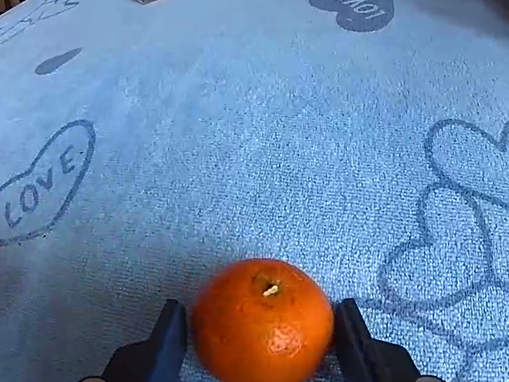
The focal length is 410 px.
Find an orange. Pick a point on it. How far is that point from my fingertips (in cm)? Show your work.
Where the fingertips would meet: at (260, 320), depth ≈ 12.9 cm
Orange: at (263, 323), depth ≈ 9.8 cm
Forward = object depth - fingertip depth = 9.8 - 12.9 = -3.1 cm
Right of the fingertips ≈ 0.0 cm
Down from the fingertips ≈ -0.8 cm
Straight-line distance = √(forward² + right² + down²) = √((-3.1)² + 0.0² + (-0.8)²) = 3.2 cm
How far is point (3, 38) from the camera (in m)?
0.316
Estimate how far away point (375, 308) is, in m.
0.125
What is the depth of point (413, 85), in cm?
19.1
